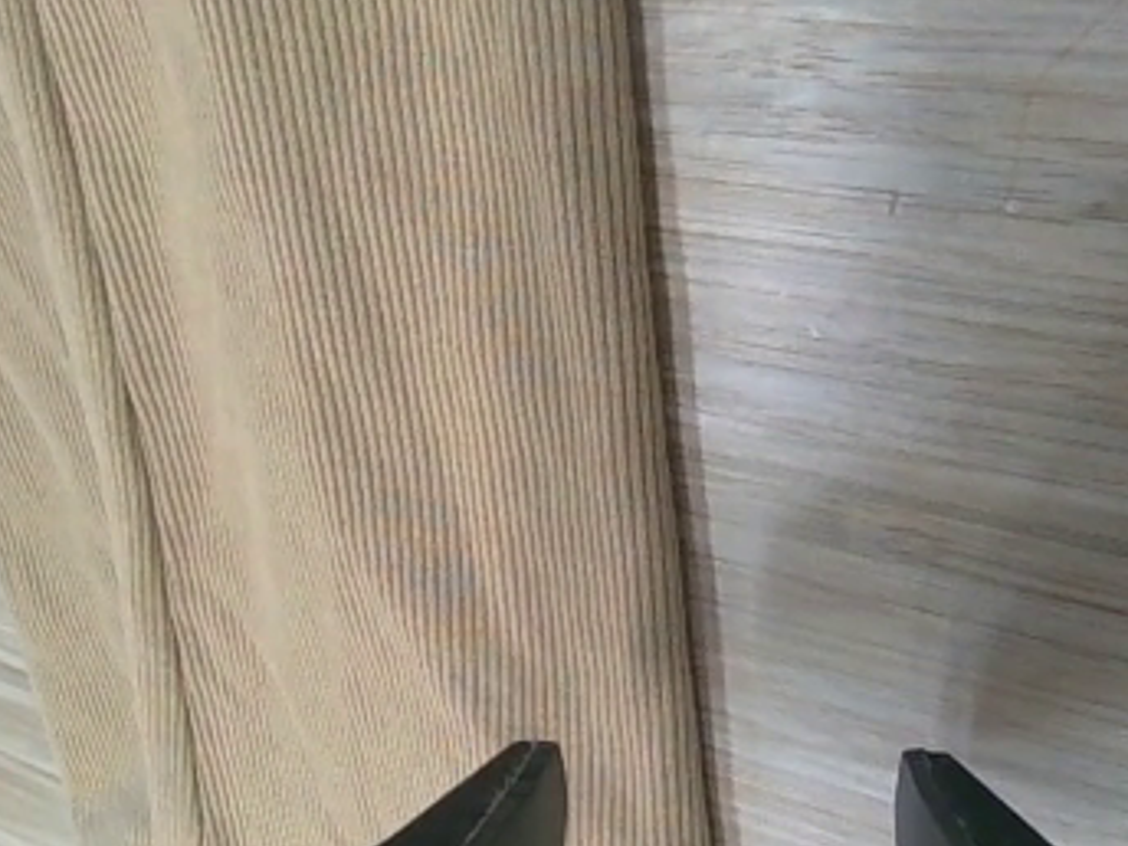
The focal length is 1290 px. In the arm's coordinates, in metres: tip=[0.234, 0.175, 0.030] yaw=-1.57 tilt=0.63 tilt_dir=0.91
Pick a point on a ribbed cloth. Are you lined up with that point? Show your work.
Ribbed cloth: at (227, 132)
Where the gripper would land if it went straight down: (800, 694)
Offset right in the image ~ -0.081 m
Offset up in the image ~ 0.063 m
Image right, in the arm's axes = (cos(yaw), sin(yaw)) = (cos(-1.57), sin(-1.57)) = (0.001, -1.000)
Image up, in the arm's axes = (-sin(yaw), cos(yaw)) = (1.000, 0.001)
Move = offset right * image right + offset up * image up = -0.081 * (0.001, -1.000) + 0.063 * (1.000, 0.001) = (0.063, 0.081) m
New position = tip + move = (0.234, 0.175) + (0.063, 0.081) = (0.297, 0.256) m
Length of the move = sqrt(0.063**2 + 0.081**2) = 0.103 m
Lined up (within 0.02 m)? 0.103 >= 0.02, so no
